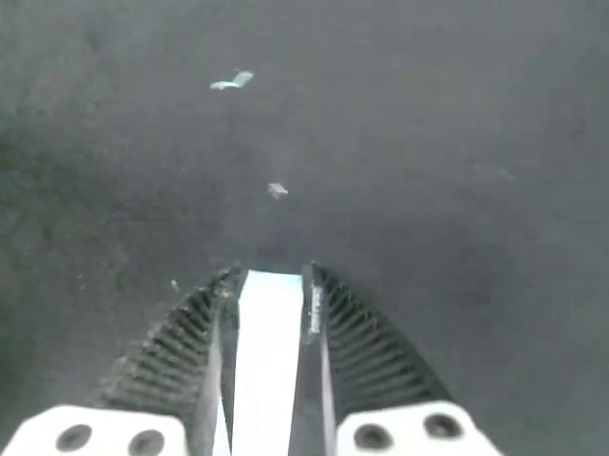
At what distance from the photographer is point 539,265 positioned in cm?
14.0

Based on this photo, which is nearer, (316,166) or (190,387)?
(190,387)

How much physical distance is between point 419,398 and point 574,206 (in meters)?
0.084

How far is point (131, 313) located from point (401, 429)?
0.313 ft

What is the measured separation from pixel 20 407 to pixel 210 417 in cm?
9.6

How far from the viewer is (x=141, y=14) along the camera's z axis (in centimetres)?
11.4

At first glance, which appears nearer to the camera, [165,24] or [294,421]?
[165,24]

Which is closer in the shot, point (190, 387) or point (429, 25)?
point (190, 387)

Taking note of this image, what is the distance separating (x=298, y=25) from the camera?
4.55 inches

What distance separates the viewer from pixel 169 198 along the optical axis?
0.128 metres

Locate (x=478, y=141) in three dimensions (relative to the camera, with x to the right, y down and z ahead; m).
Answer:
(0.049, -0.025, 0.127)

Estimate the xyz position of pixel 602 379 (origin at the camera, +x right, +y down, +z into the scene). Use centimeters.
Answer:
(10.2, 5.2, 15.5)

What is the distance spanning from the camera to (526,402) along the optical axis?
0.157 meters

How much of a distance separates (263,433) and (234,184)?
81 mm

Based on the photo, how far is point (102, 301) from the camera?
0.139 m

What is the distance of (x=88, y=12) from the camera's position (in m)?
0.113

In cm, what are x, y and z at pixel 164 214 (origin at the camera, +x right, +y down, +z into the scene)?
(-4.1, -0.4, 13.0)

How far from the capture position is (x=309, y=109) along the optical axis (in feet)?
0.401

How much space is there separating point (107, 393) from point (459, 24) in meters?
0.121

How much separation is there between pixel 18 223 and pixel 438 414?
0.405 feet

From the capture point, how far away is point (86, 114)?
121mm
